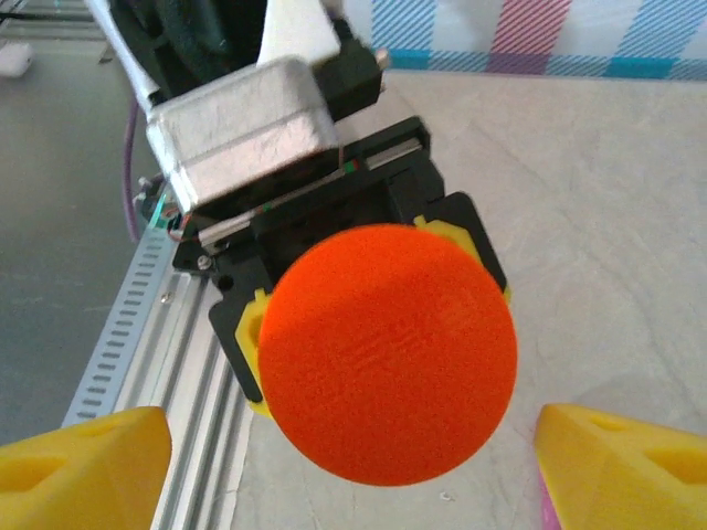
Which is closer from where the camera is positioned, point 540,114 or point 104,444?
point 104,444

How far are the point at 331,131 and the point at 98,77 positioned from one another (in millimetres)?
669

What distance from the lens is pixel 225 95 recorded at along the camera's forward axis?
0.317 ft

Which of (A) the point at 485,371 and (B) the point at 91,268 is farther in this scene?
(B) the point at 91,268

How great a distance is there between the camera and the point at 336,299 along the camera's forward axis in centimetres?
8.0

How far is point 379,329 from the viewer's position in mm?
80

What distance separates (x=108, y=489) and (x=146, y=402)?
13.79 inches

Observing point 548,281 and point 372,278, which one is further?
point 548,281

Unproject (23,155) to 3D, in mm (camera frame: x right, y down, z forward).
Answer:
(-410, -141, 542)

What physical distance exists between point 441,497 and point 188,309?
0.282 m

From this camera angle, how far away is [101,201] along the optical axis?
1.638 ft

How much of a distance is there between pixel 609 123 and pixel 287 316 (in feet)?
1.942

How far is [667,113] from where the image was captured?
21.12 inches

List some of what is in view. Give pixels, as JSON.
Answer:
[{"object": "thin pink strip", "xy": [549, 511]}]

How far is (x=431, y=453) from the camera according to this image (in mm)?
82

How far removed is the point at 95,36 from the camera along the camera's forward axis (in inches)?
26.26

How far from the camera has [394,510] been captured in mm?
330

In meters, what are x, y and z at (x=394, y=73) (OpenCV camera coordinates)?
(0.064, -0.267, 0.598)
